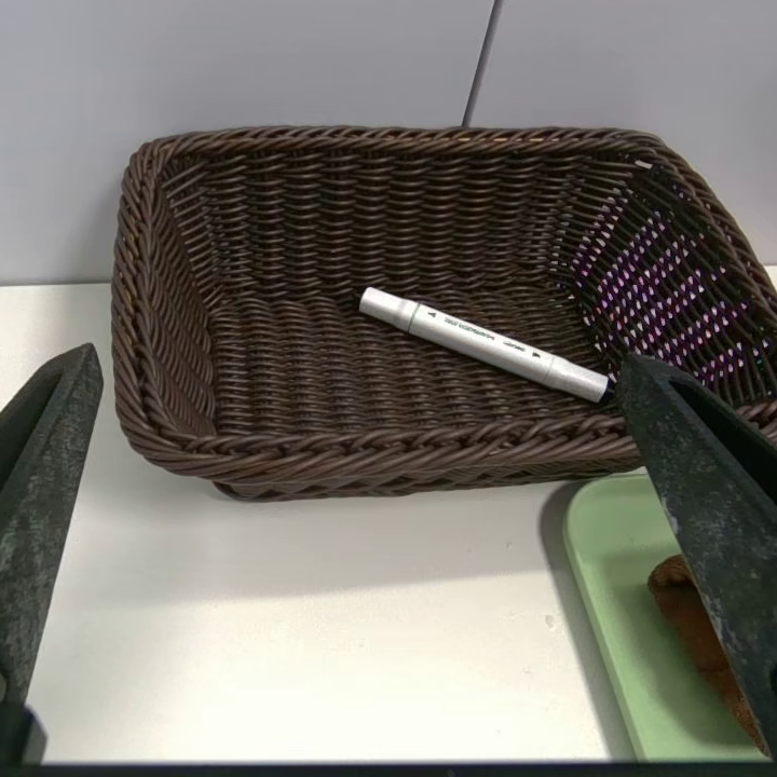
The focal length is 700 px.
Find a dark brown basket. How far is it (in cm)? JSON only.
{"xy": [556, 233], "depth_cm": 41.5}
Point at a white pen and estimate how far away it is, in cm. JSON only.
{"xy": [412, 316], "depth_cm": 39.4}
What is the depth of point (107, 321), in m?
0.418
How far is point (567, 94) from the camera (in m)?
0.363
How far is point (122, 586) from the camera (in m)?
0.322
